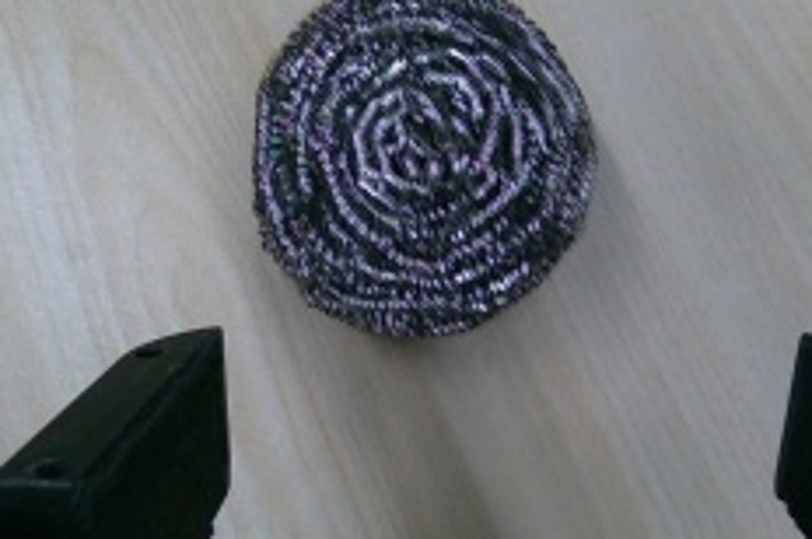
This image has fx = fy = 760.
Judging by eye, the round steel-wool scourer is 12.0 centimetres from the camera.
The breadth of the round steel-wool scourer is about 5.6 centimetres.
